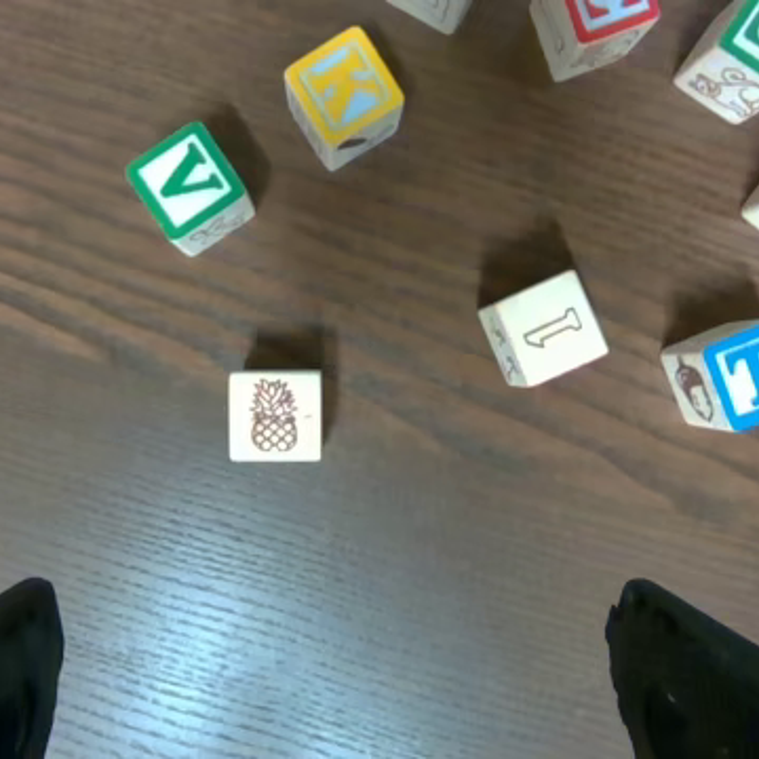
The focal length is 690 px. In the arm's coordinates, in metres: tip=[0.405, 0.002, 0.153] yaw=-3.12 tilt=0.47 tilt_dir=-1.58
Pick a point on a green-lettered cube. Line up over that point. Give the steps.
Green-lettered cube: at (186, 182)
Where the gripper would land: (318, 476)
Offset right in the image ≈ -0.045 m
Offset up in the image ≈ 0.100 m
Image right, in the arm's axes = (cos(yaw), sin(yaw)) = (cos(-3.12), sin(-3.12)) = (-1.000, -0.022)
Image up, in the arm's axes = (-sin(yaw), cos(yaw)) = (0.022, -1.000)
Move = offset right * image right + offset up * image up = -0.045 * (-1.000, -0.022) + 0.100 * (0.022, -1.000) = (0.047, -0.099) m
New position = tip + move = (0.405, 0.002) + (0.047, -0.099) = (0.452, -0.097) m
Length of the move = sqrt(0.047^2 + (-0.099)^2) = 0.110 m
Lined up to begin with (within 0.02 m)? 0.110 >= 0.02, so no
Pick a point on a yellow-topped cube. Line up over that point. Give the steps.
Yellow-topped cube: at (346, 98)
Where the gripper would land: (318, 476)
Offset right in the image ≈ 0.007 m
Offset up in the image ≈ 0.128 m
Image right, in the arm's axes = (cos(yaw), sin(yaw)) = (cos(-3.12), sin(-3.12)) = (-1.000, -0.022)
Image up, in the arm's axes = (-sin(yaw), cos(yaw)) = (0.022, -1.000)
Move = offset right * image right + offset up * image up = 0.007 * (-1.000, -0.022) + 0.128 * (0.022, -1.000) = (-0.004, -0.128) m
New position = tip + move = (0.405, 0.002) + (-0.004, -0.128) = (0.401, -0.126) m
Length of the move = sqrt((-0.004)^2 + (-0.128)^2) = 0.128 m
Lined up to begin with (within 0.02 m)? 0.128 >= 0.02, so no
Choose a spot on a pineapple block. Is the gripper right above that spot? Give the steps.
Pineapple block: at (275, 420)
Where the gripper would land: (318, 476)
Offset right in the image ≈ -0.016 m
Offset up in the image ≈ 0.022 m
Image right, in the arm's axes = (cos(yaw), sin(yaw)) = (cos(-3.12), sin(-3.12)) = (-1.000, -0.022)
Image up, in the arm's axes = (-sin(yaw), cos(yaw)) = (0.022, -1.000)
Move = offset right * image right + offset up * image up = -0.016 * (-1.000, -0.022) + 0.022 * (0.022, -1.000) = (0.016, -0.022) m
New position = tip + move = (0.405, 0.002) + (0.016, -0.022) = (0.421, -0.020) m
Length of the move = sqrt(0.016^2 + (-0.022)^2) = 0.027 m
Lined up (within 0.02 m)? 0.027 >= 0.02, so no
